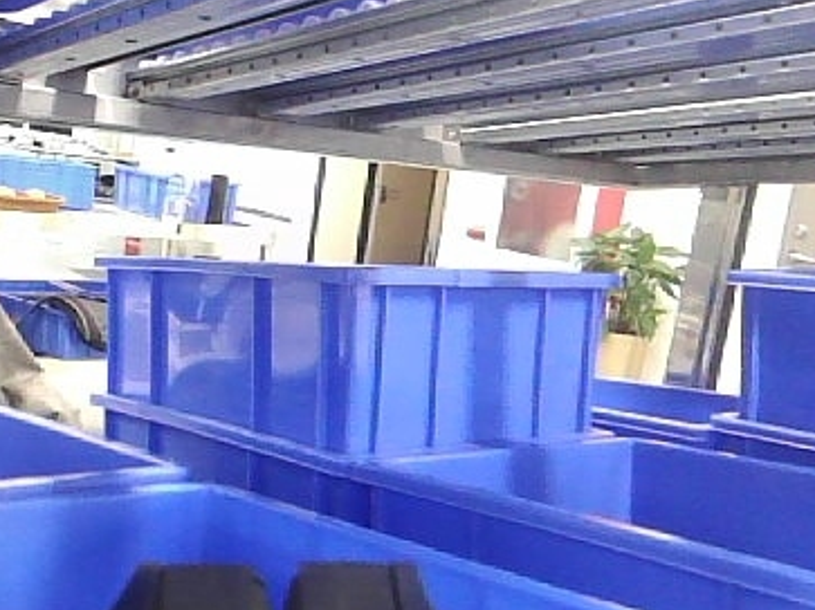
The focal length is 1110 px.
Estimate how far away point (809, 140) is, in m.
1.286
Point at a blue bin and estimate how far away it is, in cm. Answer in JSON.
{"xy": [380, 362], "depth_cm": 89.1}
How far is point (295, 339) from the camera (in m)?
0.923
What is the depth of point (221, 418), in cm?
101.1
